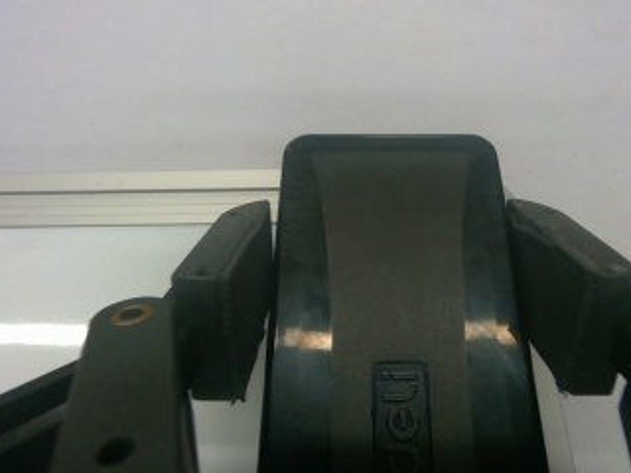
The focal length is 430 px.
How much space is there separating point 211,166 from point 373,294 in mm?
88

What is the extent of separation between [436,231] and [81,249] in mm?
101

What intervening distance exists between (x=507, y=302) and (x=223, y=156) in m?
0.105

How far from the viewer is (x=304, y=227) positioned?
0.283ft

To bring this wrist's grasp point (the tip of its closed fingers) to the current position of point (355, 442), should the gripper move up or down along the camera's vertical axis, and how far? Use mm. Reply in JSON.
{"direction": "down", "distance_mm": 24}

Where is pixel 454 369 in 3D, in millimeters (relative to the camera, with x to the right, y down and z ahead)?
(24, 23, 71)

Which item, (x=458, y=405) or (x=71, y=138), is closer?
(x=458, y=405)

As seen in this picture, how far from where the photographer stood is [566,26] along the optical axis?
16.8 cm

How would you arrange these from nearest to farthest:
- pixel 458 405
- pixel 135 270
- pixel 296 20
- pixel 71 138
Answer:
pixel 458 405 → pixel 135 270 → pixel 71 138 → pixel 296 20

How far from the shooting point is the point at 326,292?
0.079 m

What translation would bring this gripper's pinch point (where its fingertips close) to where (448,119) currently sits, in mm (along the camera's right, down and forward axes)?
(28, -51, 38)

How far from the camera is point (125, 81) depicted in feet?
0.542

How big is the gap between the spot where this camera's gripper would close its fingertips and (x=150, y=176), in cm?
7.7

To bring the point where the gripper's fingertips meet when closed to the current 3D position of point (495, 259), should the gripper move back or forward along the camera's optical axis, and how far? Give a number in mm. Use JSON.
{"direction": "back", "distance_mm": 31}

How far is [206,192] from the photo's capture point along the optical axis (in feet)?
0.434

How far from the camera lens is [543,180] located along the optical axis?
0.445ft

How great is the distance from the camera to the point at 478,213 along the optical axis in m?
0.084

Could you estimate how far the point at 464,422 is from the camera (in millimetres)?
67

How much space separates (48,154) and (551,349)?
161mm

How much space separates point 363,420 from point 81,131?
0.462 feet

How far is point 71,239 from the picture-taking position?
0.426ft

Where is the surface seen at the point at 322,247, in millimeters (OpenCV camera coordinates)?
(2, 2, 84)

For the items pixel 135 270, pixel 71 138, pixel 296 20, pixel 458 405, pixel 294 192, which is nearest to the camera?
pixel 458 405

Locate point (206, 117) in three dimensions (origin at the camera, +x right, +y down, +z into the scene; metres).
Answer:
(-0.038, -0.042, 0.156)

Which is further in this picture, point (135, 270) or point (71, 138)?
point (71, 138)

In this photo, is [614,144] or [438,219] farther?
[614,144]
